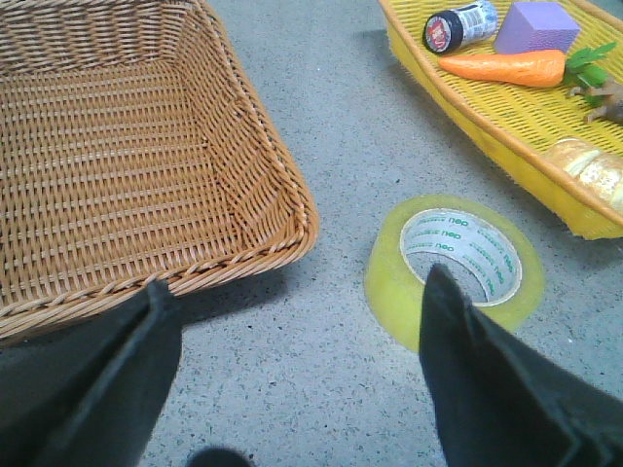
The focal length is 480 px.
camera-to-spot at pixel (149, 257) distance (cm)	32.3
the spot at pixel (94, 371) / the spot at pixel (149, 257) distance (cm)	25.8
less depth (the spot at pixel (147, 152) vs the spot at pixel (478, 328))	spot at pixel (478, 328)
distance between the spot at pixel (25, 339) and the spot at pixel (552, 175) (cm)	36.8
the spot at pixel (94, 371)-the spot at pixel (25, 339) closer to camera	spot at pixel (94, 371)
